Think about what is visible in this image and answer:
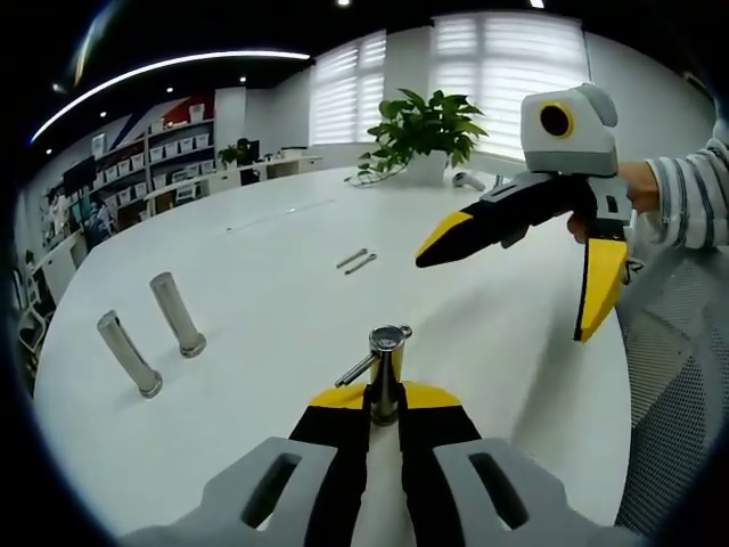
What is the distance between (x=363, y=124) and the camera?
284.2 cm

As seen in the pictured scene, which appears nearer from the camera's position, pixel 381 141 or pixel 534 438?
pixel 534 438

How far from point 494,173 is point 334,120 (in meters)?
2.602

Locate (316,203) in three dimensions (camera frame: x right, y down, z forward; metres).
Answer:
(-0.147, -0.171, 0.517)

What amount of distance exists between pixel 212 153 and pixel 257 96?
167.6 cm

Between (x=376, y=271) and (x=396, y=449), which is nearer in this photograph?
(x=396, y=449)

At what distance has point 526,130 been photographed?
0.437 feet

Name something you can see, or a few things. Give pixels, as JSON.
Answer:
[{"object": "cotter pin", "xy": [355, 369]}]

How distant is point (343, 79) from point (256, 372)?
4052 mm

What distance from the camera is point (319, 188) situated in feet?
2.262

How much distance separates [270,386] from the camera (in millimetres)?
132

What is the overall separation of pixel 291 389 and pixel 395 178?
867mm

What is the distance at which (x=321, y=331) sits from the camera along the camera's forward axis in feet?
0.589

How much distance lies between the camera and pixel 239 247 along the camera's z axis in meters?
0.309

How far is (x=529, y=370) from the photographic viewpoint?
144 mm

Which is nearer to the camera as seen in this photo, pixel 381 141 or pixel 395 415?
pixel 395 415

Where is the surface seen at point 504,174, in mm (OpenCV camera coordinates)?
(1177, -994, 1955)

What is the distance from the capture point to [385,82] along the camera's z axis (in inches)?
92.23
